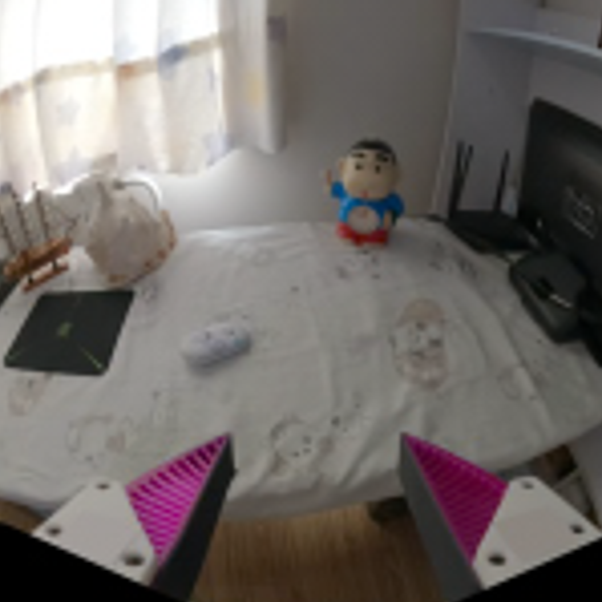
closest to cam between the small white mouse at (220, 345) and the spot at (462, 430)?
The spot at (462, 430)
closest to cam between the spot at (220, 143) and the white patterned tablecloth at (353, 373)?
The white patterned tablecloth at (353, 373)
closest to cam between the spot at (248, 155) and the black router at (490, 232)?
The black router at (490, 232)
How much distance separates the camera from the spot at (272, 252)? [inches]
28.4 in
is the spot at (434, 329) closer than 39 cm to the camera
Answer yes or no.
No
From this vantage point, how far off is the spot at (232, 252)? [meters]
0.723 m
